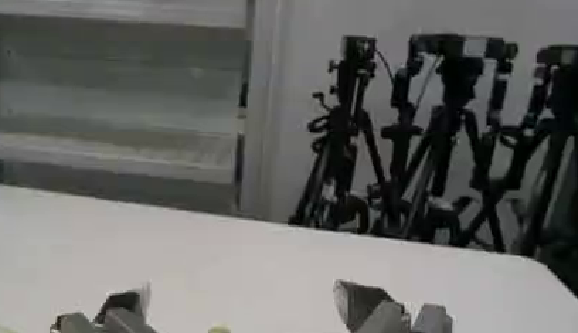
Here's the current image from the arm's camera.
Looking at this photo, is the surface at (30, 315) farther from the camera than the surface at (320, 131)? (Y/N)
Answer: N.
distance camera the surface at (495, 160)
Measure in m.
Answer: 1.57
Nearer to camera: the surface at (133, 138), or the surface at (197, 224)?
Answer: surface at (197, 224)
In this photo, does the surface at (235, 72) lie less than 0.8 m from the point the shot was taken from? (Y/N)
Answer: N.
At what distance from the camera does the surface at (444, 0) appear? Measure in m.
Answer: 1.58
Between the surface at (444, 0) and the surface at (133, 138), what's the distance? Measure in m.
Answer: 1.06
